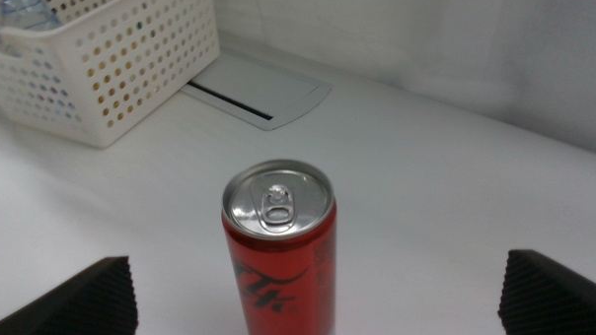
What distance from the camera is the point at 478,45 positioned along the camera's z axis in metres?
0.486

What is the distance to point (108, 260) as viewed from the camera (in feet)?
0.368

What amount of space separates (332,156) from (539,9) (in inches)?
9.60

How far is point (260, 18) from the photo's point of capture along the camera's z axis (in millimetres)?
651

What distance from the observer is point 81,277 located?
0.338ft

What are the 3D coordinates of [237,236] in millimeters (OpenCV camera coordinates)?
(-26, 30, 191)

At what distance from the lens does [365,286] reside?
349mm

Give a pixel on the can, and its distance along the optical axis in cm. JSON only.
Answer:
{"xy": [279, 250], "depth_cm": 19.0}

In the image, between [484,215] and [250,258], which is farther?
[484,215]

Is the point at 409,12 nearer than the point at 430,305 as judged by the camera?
No

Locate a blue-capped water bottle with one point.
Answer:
(9, 12)

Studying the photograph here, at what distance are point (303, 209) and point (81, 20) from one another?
1.057 feet

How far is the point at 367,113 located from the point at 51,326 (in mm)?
477

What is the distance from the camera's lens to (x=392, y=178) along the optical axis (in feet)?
1.460

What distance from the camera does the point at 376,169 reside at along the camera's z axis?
0.456 metres

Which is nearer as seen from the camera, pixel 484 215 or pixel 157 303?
pixel 157 303

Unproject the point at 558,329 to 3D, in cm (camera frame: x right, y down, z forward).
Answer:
(5.5, 3.4, 9.5)

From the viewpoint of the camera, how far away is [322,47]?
61.5 centimetres

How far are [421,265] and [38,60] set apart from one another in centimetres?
38.5
